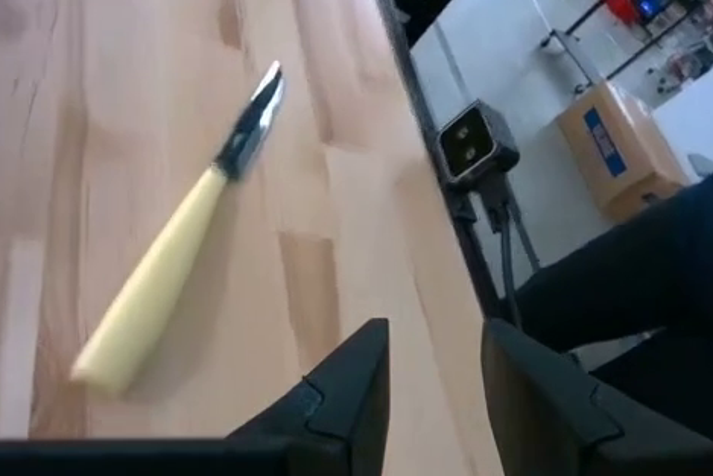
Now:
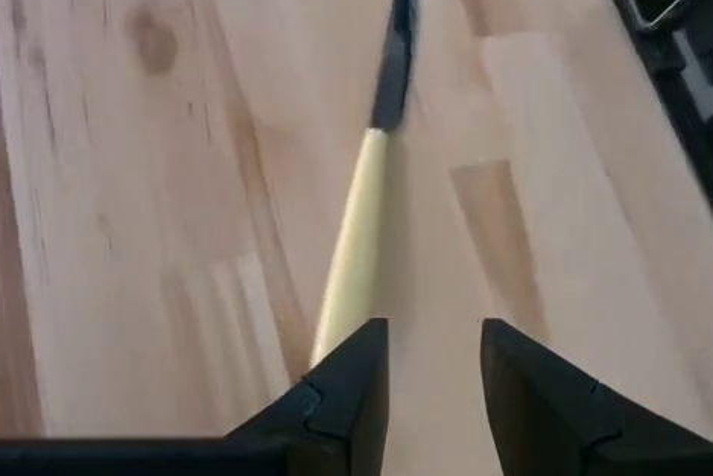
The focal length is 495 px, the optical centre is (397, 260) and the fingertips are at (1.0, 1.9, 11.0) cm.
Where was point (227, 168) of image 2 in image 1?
[40, 151]
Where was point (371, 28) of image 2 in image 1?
[233, 99]
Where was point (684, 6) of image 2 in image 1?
[480, 173]
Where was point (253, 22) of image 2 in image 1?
[120, 47]
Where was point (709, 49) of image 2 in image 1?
[493, 208]
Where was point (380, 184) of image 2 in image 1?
[207, 219]
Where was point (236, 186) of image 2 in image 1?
[44, 170]
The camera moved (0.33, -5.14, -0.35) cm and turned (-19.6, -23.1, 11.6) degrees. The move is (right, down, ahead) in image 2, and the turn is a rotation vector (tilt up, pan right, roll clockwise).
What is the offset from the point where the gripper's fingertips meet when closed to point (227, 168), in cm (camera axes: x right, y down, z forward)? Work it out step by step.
In image 1: (40, 151)
Lens distortion: small
Without the rotation = (40, 151) rotated by (19.6, 23.1, -11.6) degrees = (236, 45)
Shift in y = 45 - 168 = -123 px
Pixels from centre = 45 - 260 = -215 px
Depth = (focal length * move down - pixels from centre * move ahead) / shift = (495 * (-5.14) - (-215) * (-0.35)) / (-123) = (-2544.3 - 75.25) / (-123) = -2619.55 / (-123) = 21.3 cm
Right of the camera = (x - centre x) * depth / focal length = (227 - 397) * 21.3 / 495 = -7.3 cm
Down from the camera = (y - centre y) * depth / focal length = (168 - 260) * 21.3 / 495 = -4.0 cm
From the fingertips = (right, down, depth) - fingertips = (-7.3, -4.0, 21.3) - (1.0, 1.9, 11.0) = (-8.3, -5.9, 10.3) cm
Would the fingertips close on that exact spot? no
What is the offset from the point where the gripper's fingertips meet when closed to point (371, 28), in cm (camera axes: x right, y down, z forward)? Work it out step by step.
In image 1: (233, 99)
Lens distortion: small
Without the rotation = (233, 99) rotated by (19.6, 23.1, -11.6) degrees = (378, -79)
Shift in y = -79 - 28 = -107 px
Pixels from centre = -79 - 260 = -339 px
Depth = (focal length * move down - pixels from centre * move ahead) / shift = (495 * (-5.14) - (-339) * (-0.35)) / (-107) = (-2544.3 - 118.65) / (-107) = -2662.95 / (-107) = 24.9 cm
Right of the camera = (x - centre x) * depth / focal length = (371 - 397) * 24.9 / 495 = -1.3 cm
Down from the camera = (y - centre y) * depth / focal length = (28 - 260) * 24.9 / 495 = -11.7 cm
From the fingertips = (right, down, depth) - fingertips = (-1.3, -11.7, 24.9) - (1.0, 1.9, 11.0) = (-2.3, -13.6, 13.9) cm
Would the fingertips close on that exact spot? no
